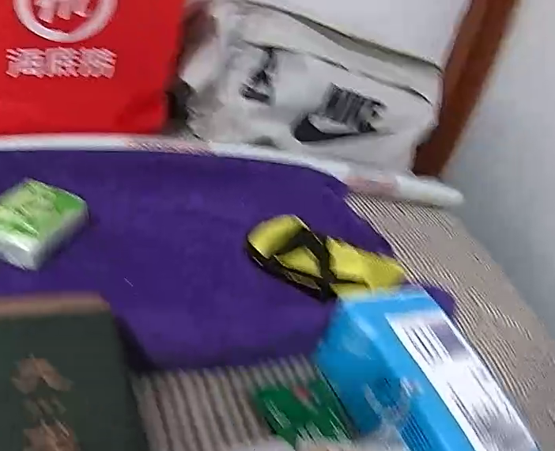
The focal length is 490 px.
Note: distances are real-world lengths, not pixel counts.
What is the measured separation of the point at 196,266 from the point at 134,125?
8.26 inches

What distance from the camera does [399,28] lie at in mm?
695

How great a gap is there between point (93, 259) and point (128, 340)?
10.2 cm

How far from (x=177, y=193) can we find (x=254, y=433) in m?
0.233

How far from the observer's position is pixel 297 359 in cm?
31.1

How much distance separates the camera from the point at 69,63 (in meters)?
0.413

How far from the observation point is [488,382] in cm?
28.1

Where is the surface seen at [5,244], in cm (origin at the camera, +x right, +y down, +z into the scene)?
(-17.2, 0.6, 27.8)

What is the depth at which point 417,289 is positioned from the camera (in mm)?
332

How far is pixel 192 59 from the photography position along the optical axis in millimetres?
506

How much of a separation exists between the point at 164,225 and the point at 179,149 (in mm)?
93

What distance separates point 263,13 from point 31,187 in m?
0.308

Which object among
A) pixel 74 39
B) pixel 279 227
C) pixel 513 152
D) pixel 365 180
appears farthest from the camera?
pixel 513 152

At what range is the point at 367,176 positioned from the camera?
567 millimetres

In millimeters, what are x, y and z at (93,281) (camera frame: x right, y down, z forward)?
(-120, 35, 300)

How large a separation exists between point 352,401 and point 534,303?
525 millimetres

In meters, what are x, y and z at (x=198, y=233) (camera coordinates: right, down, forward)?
(-0.063, 0.006, 0.384)

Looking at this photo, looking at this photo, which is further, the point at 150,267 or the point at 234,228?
the point at 234,228

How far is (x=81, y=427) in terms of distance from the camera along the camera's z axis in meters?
0.154

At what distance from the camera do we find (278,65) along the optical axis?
506 mm

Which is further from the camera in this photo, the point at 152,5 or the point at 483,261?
the point at 483,261

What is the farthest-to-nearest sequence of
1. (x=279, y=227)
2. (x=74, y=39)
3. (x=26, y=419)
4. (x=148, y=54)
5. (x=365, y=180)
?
(x=365, y=180) → (x=148, y=54) → (x=74, y=39) → (x=279, y=227) → (x=26, y=419)
